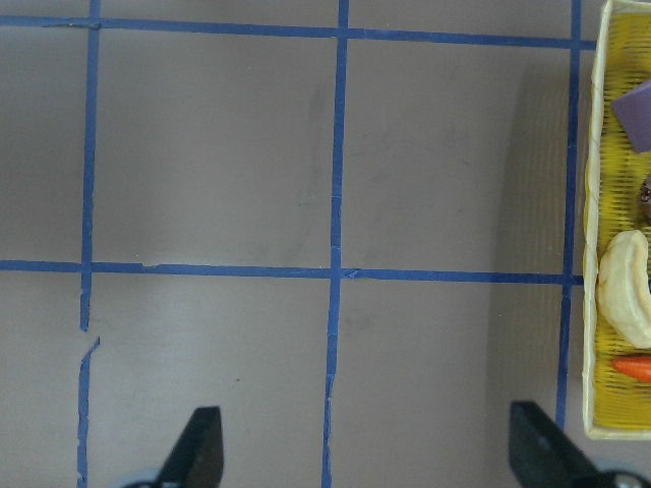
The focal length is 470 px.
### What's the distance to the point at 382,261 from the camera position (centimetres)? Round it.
47 centimetres

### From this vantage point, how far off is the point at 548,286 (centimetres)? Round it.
48 centimetres

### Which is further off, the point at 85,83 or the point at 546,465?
the point at 85,83

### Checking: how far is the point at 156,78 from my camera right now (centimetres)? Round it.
46 centimetres

